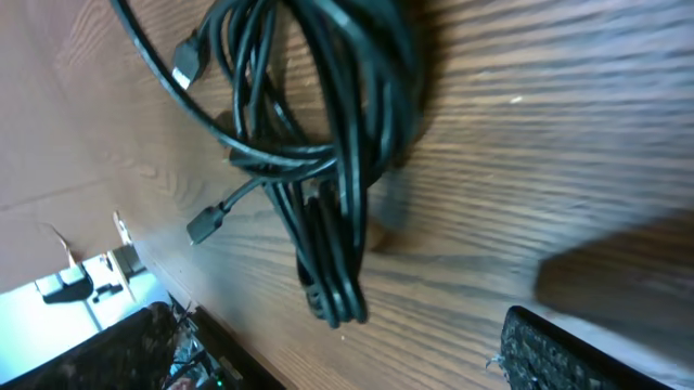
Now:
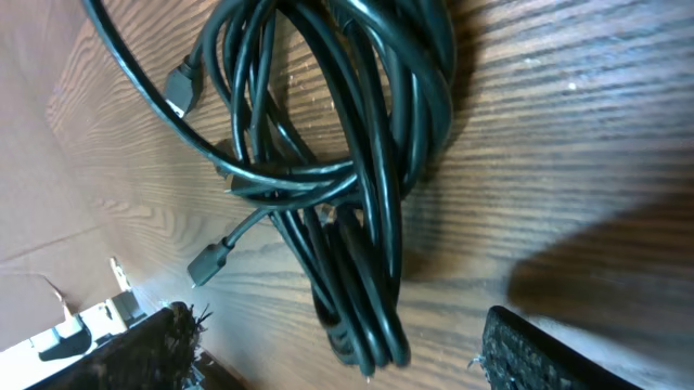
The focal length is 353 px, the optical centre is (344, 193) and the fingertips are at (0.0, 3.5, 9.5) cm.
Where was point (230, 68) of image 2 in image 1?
[233, 50]
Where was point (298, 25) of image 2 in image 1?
[297, 15]
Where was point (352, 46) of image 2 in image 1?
[340, 44]
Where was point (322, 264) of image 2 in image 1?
[303, 232]
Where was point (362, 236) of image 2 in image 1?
[336, 211]
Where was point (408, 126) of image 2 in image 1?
[379, 122]
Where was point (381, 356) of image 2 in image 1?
[344, 313]
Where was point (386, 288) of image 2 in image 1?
[351, 256]
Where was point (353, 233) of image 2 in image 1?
[329, 207]
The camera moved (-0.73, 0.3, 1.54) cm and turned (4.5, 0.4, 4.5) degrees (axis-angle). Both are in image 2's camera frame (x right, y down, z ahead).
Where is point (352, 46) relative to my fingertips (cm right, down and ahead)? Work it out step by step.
In image 1: (340, 44)
Lens distortion: small
Without the rotation = (340, 44) rotated by (-4.5, -0.4, -4.5) degrees = (327, 76)
Parallax in y = 76 − 46 = 30 px
Pixels from centre = 76 − 193 = -117 px
Depth = (focal length × move down − pixels from centre × move ahead) / parallax = (353 × 0.3 − (-117) × 1.54) / 30 = (105.9 − (-180.18)) / 30 = 286.08 / 30 = 9.5 cm
Right of the camera = (x − centre x) × depth / focal length = (352 − 344) × 9.5 / 353 = 0.2 cm
Down from the camera = (y − centre y) × depth / focal length = (46 − 193) × 9.5 / 353 = -4.0 cm
Offset = (right, down, depth) − fingertips = (0.2, -4.0, 9.5) − (0.0, 3.5, 9.5) = (0.2, -7.5, 0.0) cm
Between the fingers? no
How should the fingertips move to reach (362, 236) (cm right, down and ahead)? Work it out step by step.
In image 1: (336, 211)
Lens distortion: small
Without the rotation = (336, 211) rotated by (-4.5, -0.4, -4.5) degrees = (336, 240)
Parallax in x = 336 − 362 = -26 px
Pixels from centre = 336 − 344 = -8 px
Depth = (focal length × move right − pixels from centre × move ahead) / parallax = (353 × (-0.73) − (-8) × 1.54) / (-26) = (-257.69 − (-12.32)) / (-26) = -245.37 / (-26) = 9.4 cm
Right of the camera = (x − centre x) × depth / focal length = (362 − 344) × 9.4 / 353 = 0.5 cm
Down from the camera = (y − centre y) × depth / focal length = (236 − 193) × 9.4 / 353 = 1.1 cm
Offset = (right, down, depth) − fingertips = (0.5, 1.1, 9.4) − (0.0, 3.5, 9.5) = (0.5, -2.4, -0.1) cm
Between the fingers? no
